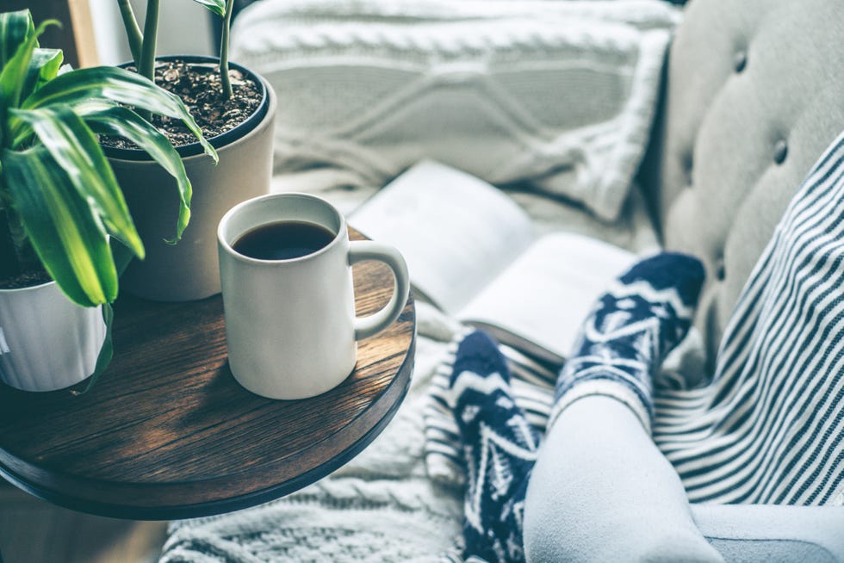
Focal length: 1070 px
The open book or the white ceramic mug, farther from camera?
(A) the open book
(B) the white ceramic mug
(A) the open book

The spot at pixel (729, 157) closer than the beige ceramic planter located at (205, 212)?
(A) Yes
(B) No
(B) No

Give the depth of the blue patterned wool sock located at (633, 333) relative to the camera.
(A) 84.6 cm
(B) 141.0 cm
(A) 84.6 cm

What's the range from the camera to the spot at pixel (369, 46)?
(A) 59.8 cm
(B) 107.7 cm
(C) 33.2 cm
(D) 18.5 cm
(B) 107.7 cm

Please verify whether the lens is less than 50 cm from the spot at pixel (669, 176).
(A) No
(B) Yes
(A) No

